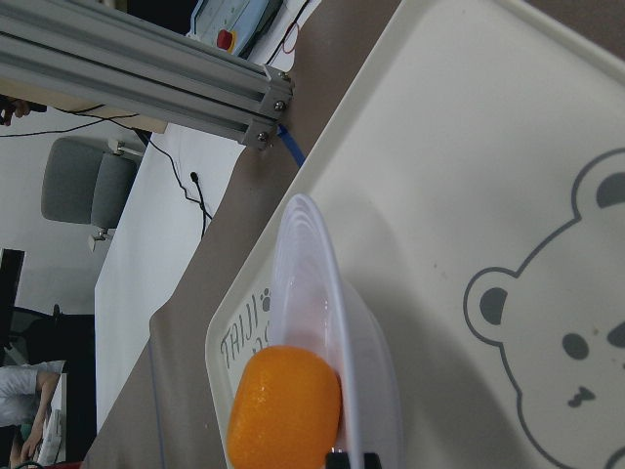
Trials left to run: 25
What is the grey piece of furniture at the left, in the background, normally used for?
Sitting on.
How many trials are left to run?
There are 25 trials left to run.
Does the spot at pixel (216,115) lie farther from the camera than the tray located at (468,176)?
Yes.
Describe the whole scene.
A cream tray printed with a bear face lies on a brown surface, with a pale bowl and a rounded orange object on it. Behind it are a metal beam, some black cables and a grey chair. Part of a person in a light top is visible at the lower left.
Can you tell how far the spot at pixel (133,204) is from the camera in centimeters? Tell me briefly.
Approximately 129.3 cm.
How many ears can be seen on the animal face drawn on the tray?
Two ears can be seen.
